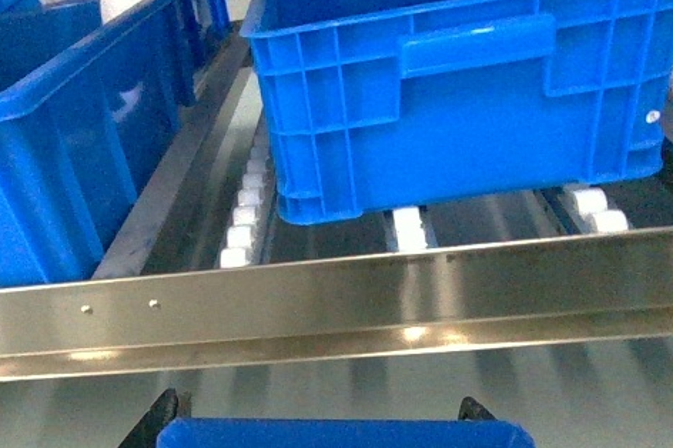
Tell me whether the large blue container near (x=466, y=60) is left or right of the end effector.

Right.

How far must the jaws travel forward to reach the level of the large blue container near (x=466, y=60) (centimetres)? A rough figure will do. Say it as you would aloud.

Thirty-three centimetres.

